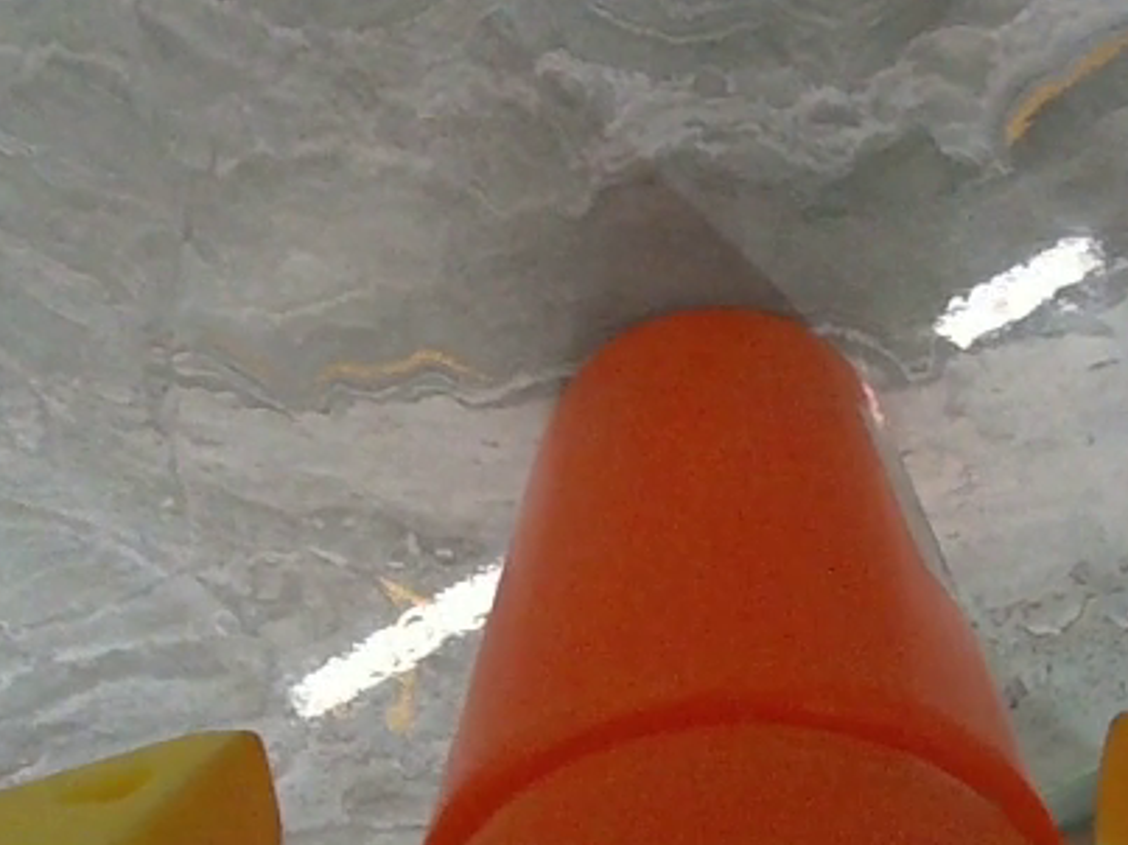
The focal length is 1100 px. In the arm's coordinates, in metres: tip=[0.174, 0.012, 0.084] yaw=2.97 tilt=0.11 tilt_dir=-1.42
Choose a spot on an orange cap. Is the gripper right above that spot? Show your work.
Orange cap: pixel (706, 572)
Spot straight below the gripper: (700, 430)
Gap right in the image: about 0.001 m
Gap up in the image: about 0.015 m, after correcting for the viewing angle (in raw pixels, the point is below the landing spot)
Image right, in the arm's axes = (cos(yaw), sin(yaw)) = (cos(2.97), sin(2.97)) = (-0.985, 0.171)
Image up, in the arm's axes = (-sin(yaw), cos(yaw)) = (-0.171, -0.985)
Move = gap right * image right + gap up * image up = 0.001 * (-0.985, 0.171) + 0.015 * (-0.171, -0.985) = (-0.004, -0.015) m
Target = tip + move = (0.174, 0.012) + (-0.004, -0.015) = (0.170, -0.003) m
Distance to move = sqrt((-0.004)^2 + (-0.015)^2) = 0.016 m
Lined up (within 0.02 m)? 0.016 < 0.02, so yes
